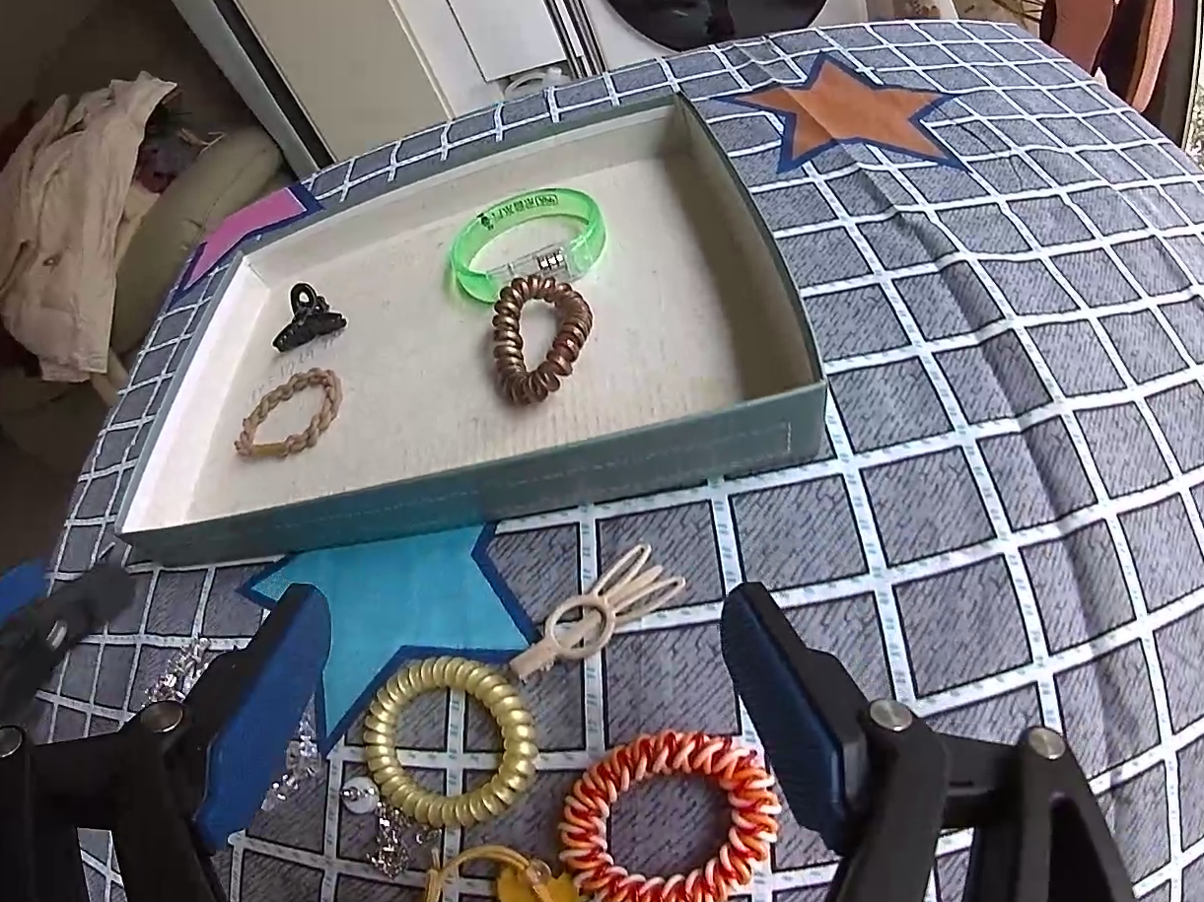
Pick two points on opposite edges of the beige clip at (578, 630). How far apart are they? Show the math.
Real size: about 5.4 cm
Edges: (518, 677), (661, 567)
Size in the image = sqrt((661 - 518)^2 + (677 - 567)^2) = 180 px
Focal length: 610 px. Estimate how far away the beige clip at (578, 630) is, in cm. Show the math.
Distance from the camera = focal length * real size / size in the image = 610 * 5.4 / 180 = 18.3 cm
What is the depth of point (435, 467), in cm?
23.0
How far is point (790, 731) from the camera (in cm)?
7.6
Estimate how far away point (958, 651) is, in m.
0.127
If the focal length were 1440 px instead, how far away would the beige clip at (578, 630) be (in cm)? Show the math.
Distance from the camera = focal length * real size / size in the image = 1440 * 5.4 / 180 = 43.2 cm
